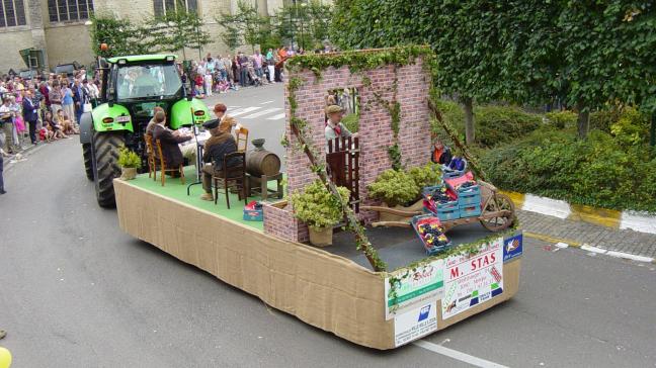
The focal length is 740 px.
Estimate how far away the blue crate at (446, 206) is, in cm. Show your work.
Edge pixels: (436, 207), (458, 205)
Actual size ≈ 24.7 cm
Apparent size = √((458 - 436)² + (207 - 205)²) = 22 px
Distance from the camera = focal length · actual size / apparent size = 740 · 24.7 / 22 = 830.8 cm
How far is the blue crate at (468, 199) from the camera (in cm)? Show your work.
Edge pixels: (458, 199), (481, 199)
Actual size ≈ 26.0 cm
Apparent size = 481 - 458 = 23 px
Distance from the camera = focal length · actual size / apparent size = 740 · 26.0 / 23 = 836.5 cm
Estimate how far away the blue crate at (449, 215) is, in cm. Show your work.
Edge pixels: (436, 214), (460, 215)
Actual size ≈ 26.3 cm
Apparent size = √((460 - 436)² + (215 - 214)²) = 24 px
Distance from the camera = focal length · actual size / apparent size = 740 · 26.3 / 24 = 810.9 cm
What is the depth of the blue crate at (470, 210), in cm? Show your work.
Edge pixels: (459, 211), (481, 210)
Actual size ≈ 24.7 cm
Apparent size = √((481 - 459)² + (211 - 210)²) = 22 px
Distance from the camera = focal length · actual size / apparent size = 740 · 24.7 / 22 = 830.8 cm
